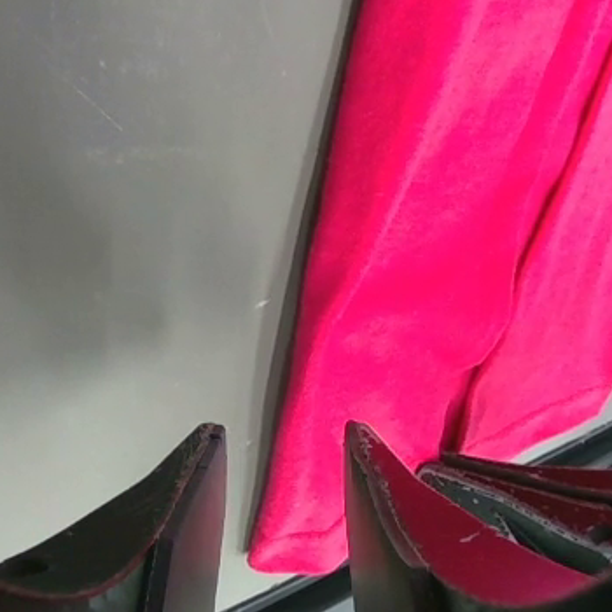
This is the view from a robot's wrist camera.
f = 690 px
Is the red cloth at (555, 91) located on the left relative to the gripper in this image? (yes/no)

No

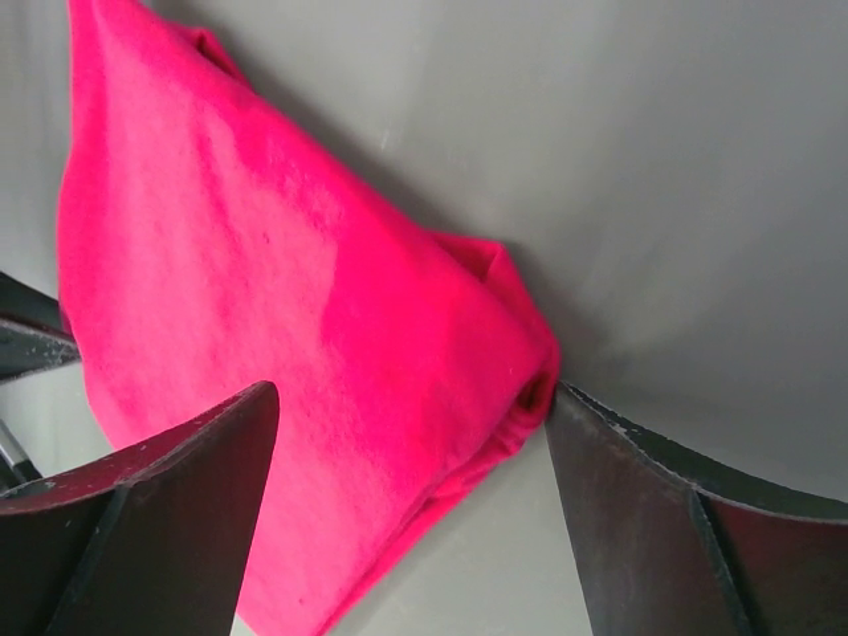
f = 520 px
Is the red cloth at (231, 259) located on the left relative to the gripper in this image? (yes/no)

Yes

